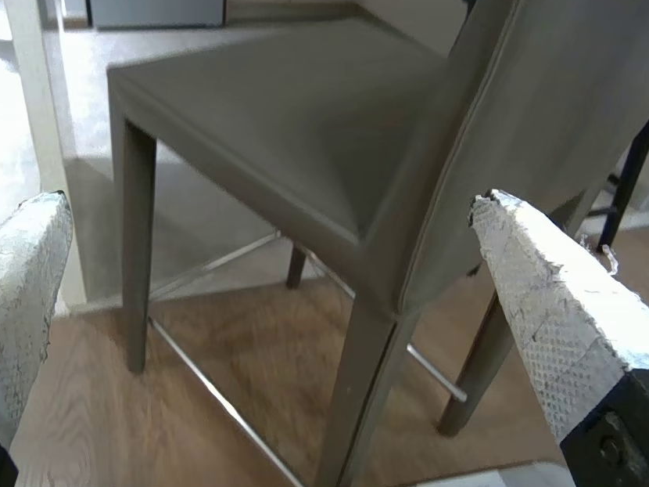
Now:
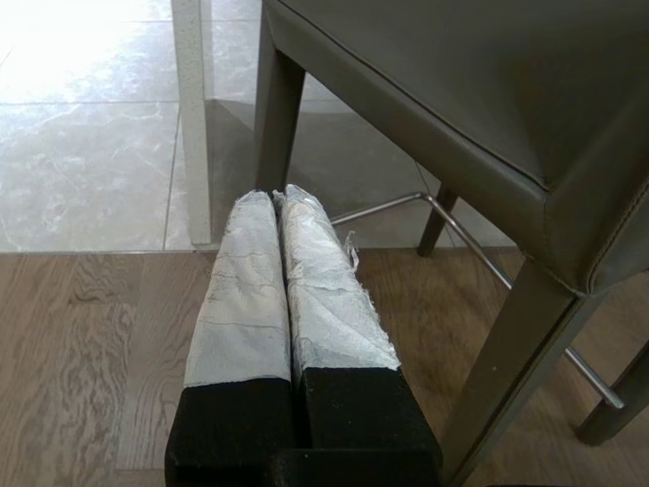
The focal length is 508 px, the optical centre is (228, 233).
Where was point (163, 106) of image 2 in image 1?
[23, 168]
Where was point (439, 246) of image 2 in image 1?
[305, 277]
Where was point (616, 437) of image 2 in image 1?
[467, 425]
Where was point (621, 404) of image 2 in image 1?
[464, 396]
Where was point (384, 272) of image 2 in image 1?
[258, 309]
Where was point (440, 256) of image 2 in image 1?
[307, 286]
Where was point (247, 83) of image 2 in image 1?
[108, 139]
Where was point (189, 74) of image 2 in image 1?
[44, 142]
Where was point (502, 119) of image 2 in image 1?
[322, 175]
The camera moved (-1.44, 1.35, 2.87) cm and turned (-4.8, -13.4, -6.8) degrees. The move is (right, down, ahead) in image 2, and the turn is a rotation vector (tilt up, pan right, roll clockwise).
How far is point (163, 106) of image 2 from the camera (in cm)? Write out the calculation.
Match in image 1: (23, 168)
Lens distortion: small
With the camera's turn undone = (23, 168) rotated by (4.8, 13.4, 6.8) degrees = (160, 113)
Disparity in y = 113 - 106 = 7 px, too small to triangulate
Estimated depth ≈ 141.0 cm
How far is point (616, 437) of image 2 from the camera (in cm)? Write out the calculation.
Match in image 1: (467, 425)
Lens distortion: too large to triangulate
Estimated depth ≈ 75.3 cm
